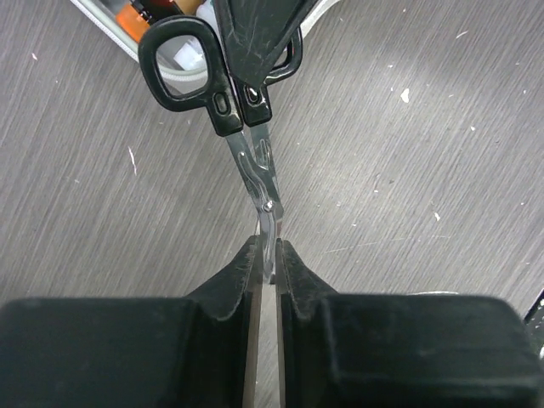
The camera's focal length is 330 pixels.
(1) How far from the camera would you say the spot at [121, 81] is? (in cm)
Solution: Approx. 28.6 centimeters.
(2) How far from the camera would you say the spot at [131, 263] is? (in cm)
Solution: Approx. 30.5 centimeters.
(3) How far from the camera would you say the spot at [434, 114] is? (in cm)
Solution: Approx. 27.7 centimeters.
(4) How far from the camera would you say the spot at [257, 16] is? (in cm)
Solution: Approx. 11.3 centimeters.
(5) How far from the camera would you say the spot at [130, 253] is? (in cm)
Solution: Approx. 30.4 centimeters.
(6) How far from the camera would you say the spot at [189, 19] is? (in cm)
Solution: Approx. 11.7 centimeters.
